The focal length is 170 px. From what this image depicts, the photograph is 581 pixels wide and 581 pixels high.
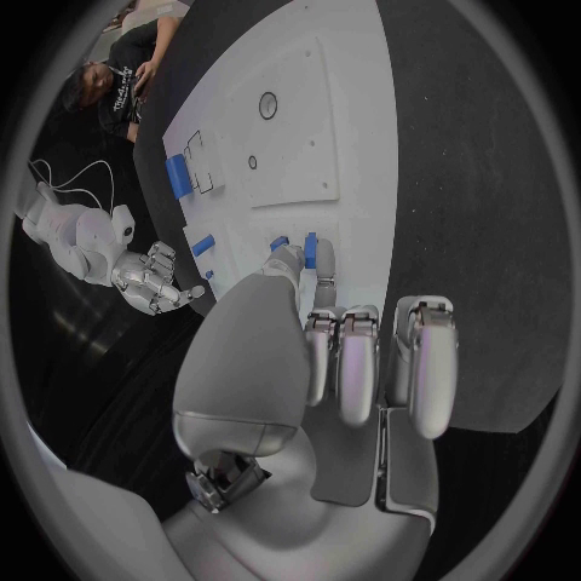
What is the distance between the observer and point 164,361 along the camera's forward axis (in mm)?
901

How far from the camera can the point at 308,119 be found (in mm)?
106

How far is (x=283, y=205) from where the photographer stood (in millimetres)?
169

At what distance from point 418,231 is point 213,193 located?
26.7 centimetres

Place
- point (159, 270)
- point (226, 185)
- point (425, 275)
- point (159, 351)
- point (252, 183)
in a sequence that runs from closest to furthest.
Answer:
1. point (425, 275)
2. point (252, 183)
3. point (226, 185)
4. point (159, 270)
5. point (159, 351)

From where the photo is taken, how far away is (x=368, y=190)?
11.8 centimetres

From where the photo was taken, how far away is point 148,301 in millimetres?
221

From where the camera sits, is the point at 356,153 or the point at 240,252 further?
the point at 240,252

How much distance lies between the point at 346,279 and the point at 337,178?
8.5 centimetres

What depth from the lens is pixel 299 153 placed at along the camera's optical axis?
0.408 feet

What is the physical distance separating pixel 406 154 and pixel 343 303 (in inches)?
5.58

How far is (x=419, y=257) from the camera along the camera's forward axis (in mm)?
122

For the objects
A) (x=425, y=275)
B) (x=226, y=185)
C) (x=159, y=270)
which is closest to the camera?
(x=425, y=275)

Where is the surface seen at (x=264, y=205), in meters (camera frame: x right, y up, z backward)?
(-0.031, 0.077, -0.172)

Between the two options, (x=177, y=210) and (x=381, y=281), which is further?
(x=177, y=210)

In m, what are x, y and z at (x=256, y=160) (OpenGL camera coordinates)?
(-0.038, 0.110, -0.149)

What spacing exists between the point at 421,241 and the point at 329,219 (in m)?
0.088

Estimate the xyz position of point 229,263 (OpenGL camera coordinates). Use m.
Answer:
(-0.105, 0.037, -0.261)

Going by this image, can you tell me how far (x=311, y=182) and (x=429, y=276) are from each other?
13.3 cm

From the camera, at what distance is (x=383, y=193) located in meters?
0.113

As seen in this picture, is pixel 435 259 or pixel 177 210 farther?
pixel 177 210

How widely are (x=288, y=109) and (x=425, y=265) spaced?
0.552ft

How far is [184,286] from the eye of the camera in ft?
1.857
